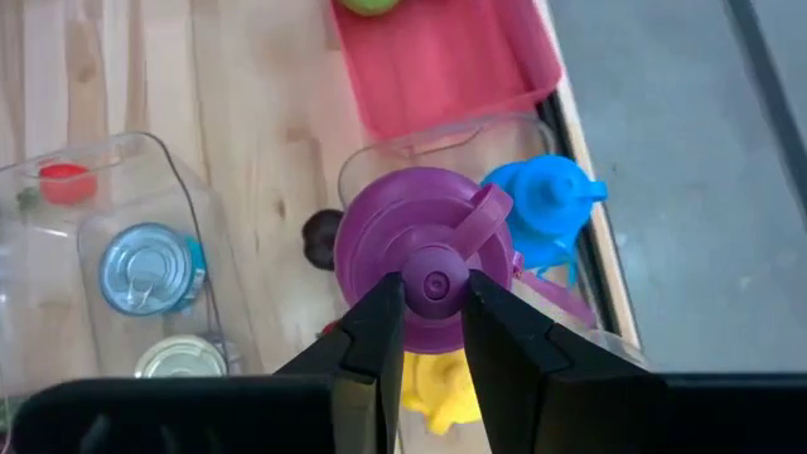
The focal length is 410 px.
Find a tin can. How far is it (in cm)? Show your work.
Pixel: (153, 270)
Endpoints: (152, 223), (152, 314)
Span in pixels = 314 - 223 = 91 px
Real span ≈ 8.2 cm
Distance = focal length * real span / span in pixels = 410 * 8.2 / 91 = 36.9 cm
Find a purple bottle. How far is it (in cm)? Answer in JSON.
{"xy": [424, 226], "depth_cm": 11.8}
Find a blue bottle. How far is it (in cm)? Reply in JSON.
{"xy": [550, 188], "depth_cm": 22.0}
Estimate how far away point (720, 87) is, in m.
1.339
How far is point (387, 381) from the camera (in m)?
0.070
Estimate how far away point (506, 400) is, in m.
0.074
